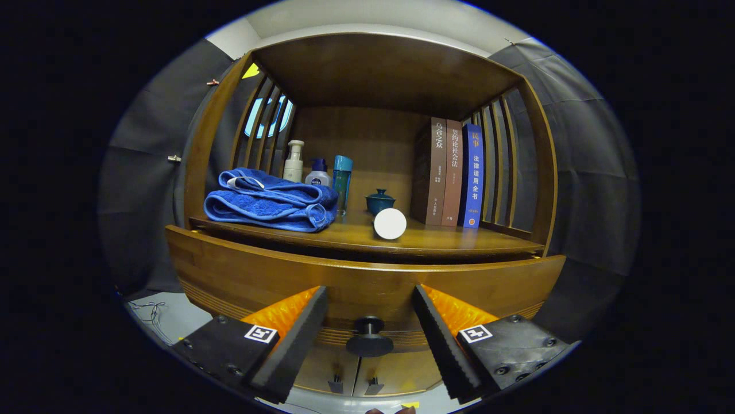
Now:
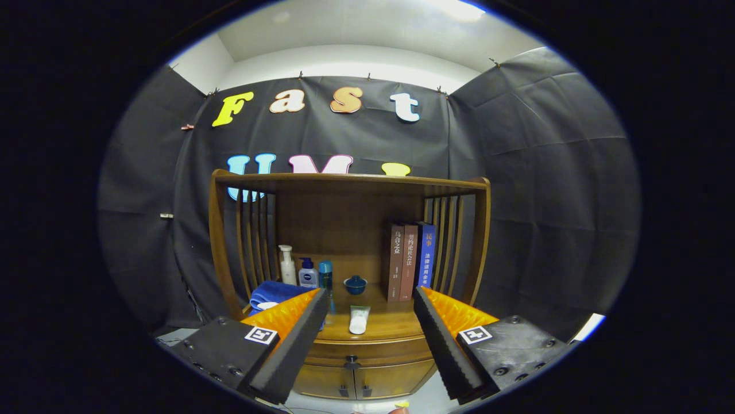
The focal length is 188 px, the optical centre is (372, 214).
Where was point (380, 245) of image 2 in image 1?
[412, 162]
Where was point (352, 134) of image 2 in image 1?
hidden
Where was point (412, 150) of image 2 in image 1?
hidden
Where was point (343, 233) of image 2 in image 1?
[368, 145]
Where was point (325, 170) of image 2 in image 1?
hidden
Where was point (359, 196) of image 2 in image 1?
[390, 110]
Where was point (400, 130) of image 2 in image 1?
hidden
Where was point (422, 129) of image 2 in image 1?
hidden
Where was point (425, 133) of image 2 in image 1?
hidden
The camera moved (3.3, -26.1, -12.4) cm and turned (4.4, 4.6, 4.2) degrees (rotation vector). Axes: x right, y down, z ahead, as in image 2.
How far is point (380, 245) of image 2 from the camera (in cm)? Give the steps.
Same point in image 1: (412, 162)
Lens distortion: too large to triangulate
Estimated depth: about 66.0 cm
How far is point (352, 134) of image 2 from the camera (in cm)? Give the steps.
Same point in image 1: hidden, so can't triangulate
Estimated depth: about 96.6 cm
